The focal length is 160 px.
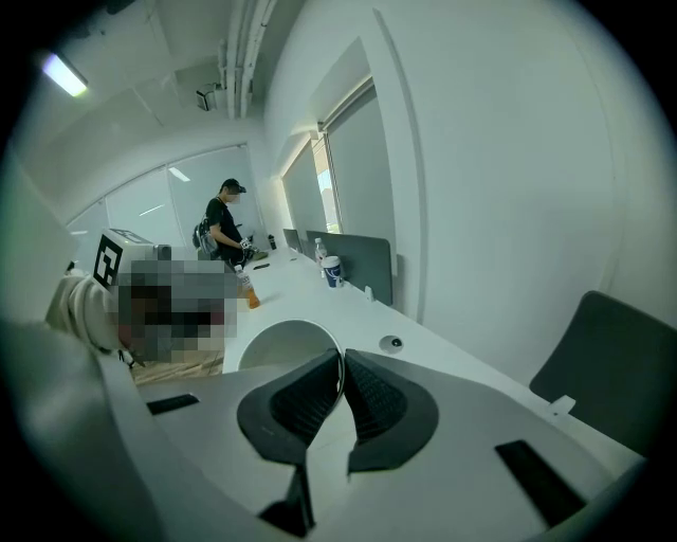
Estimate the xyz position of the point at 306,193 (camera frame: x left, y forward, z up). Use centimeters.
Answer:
(35.4, 145.2, 76.6)

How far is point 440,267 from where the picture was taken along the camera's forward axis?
0.43 m

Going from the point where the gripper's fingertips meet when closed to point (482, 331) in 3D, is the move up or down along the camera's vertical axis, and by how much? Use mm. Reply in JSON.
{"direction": "down", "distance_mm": 118}

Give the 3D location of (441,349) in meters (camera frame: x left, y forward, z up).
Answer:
(-0.258, 0.354, -0.204)

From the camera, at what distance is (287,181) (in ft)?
6.16

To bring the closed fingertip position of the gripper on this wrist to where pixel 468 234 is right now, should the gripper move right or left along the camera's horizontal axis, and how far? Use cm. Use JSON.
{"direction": "right", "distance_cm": 31.9}

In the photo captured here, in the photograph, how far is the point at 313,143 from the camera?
40.99 inches

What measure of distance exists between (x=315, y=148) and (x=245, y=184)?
1.44 metres

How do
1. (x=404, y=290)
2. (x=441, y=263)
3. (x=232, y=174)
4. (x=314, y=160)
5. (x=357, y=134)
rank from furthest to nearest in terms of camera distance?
(x=232, y=174), (x=314, y=160), (x=357, y=134), (x=404, y=290), (x=441, y=263)

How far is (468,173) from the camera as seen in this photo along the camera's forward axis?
28.0 cm

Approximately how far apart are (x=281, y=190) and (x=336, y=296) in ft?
6.98

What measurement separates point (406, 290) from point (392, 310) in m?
0.09

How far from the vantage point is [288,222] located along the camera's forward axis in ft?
7.50

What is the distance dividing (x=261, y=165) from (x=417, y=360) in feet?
8.80

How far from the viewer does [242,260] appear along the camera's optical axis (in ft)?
5.11

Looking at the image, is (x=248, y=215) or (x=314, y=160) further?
(x=248, y=215)

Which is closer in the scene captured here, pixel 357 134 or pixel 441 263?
pixel 441 263

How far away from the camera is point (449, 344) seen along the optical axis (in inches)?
14.23

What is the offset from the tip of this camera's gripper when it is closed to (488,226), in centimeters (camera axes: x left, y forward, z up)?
(-34.1, 17.8, 15.8)

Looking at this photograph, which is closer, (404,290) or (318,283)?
(404,290)

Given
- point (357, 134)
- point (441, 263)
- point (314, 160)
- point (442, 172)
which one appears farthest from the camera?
point (314, 160)

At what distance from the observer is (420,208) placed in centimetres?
39.8

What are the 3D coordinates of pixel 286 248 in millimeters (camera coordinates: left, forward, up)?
(730, 1999, 304)

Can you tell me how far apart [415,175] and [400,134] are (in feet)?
0.42

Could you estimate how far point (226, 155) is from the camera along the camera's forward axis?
1.64 meters

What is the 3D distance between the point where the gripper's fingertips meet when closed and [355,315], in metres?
0.47

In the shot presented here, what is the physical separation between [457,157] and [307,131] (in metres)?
1.19
